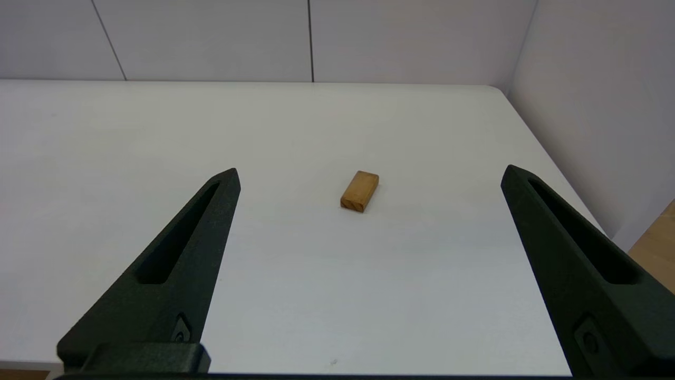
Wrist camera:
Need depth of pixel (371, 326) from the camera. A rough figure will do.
approx. 0.27 m
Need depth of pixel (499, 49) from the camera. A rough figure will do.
approx. 0.59 m
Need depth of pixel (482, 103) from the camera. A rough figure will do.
approx. 0.60 m
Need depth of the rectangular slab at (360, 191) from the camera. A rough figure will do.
approx. 0.38 m
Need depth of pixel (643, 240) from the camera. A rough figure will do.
approx. 0.40 m
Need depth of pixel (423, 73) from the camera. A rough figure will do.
approx. 0.63 m
